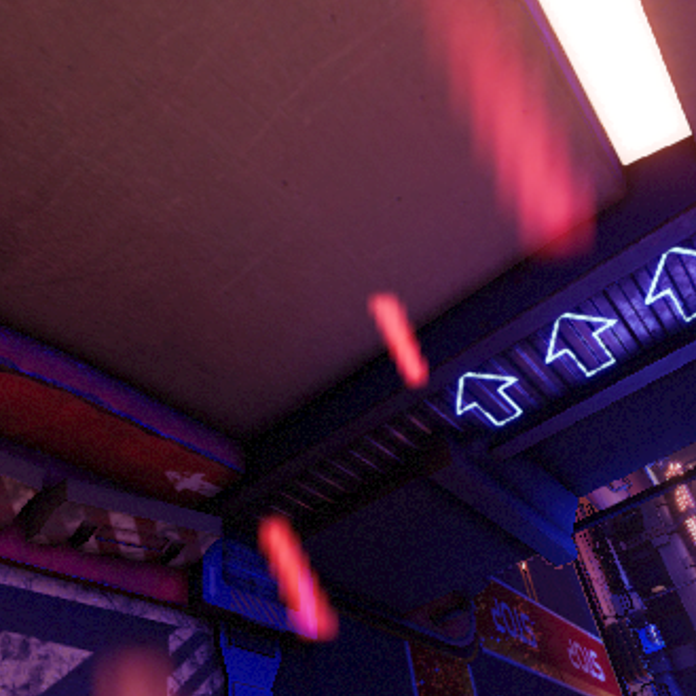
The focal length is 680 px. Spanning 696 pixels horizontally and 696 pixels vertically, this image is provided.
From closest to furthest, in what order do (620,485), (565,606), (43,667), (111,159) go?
1. (111,159)
2. (43,667)
3. (565,606)
4. (620,485)

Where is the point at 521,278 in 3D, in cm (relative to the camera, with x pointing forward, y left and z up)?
(852, -214, 80)

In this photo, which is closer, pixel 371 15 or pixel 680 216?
pixel 371 15

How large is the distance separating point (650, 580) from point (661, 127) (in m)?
26.6

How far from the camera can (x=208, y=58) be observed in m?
6.30

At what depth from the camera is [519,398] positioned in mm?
9656

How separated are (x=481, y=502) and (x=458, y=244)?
4159 mm

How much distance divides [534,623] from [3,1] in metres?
19.8

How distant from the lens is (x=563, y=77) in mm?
7009

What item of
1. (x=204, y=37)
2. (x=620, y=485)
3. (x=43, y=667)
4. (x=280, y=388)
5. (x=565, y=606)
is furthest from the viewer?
(x=620, y=485)

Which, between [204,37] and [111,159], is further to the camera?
[111,159]

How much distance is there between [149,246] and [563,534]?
8.58 metres

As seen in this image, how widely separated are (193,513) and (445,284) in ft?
15.2

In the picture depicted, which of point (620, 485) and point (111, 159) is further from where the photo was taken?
point (620, 485)

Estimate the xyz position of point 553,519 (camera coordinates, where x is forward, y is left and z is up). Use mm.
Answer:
(11531, -3610, -3052)

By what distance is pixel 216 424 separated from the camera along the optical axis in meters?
10.0

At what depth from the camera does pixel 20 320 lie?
802 cm

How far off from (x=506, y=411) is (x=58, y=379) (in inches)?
238

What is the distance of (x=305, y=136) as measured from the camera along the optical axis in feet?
23.2

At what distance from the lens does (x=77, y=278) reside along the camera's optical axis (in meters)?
7.75

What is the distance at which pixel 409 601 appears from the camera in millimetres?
13051

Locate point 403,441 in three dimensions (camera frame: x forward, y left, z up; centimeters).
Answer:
(997, -83, -144)

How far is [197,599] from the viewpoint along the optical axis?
30.5 ft
